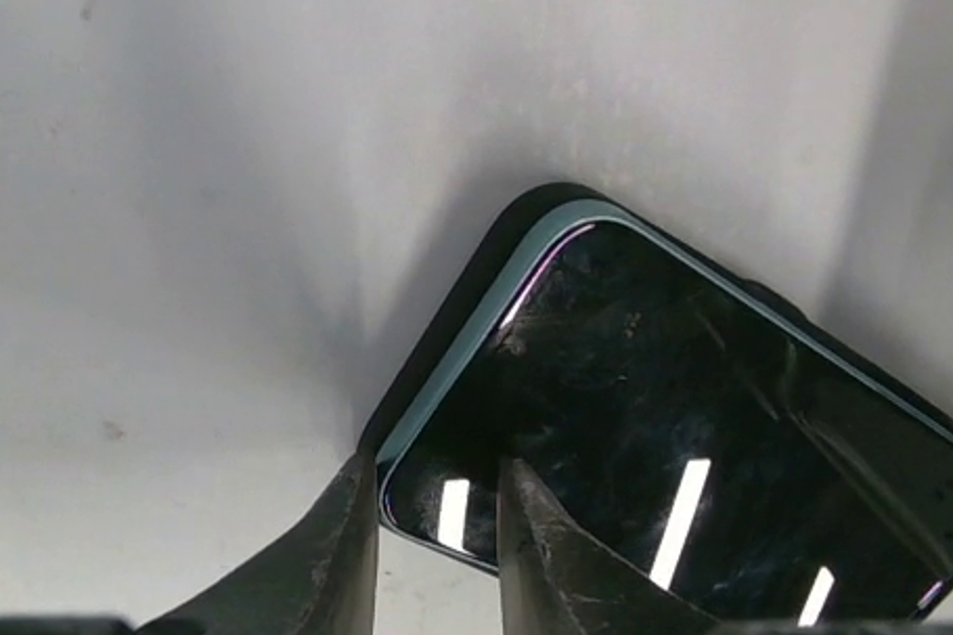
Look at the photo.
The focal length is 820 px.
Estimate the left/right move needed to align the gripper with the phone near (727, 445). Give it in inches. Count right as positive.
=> 2.3
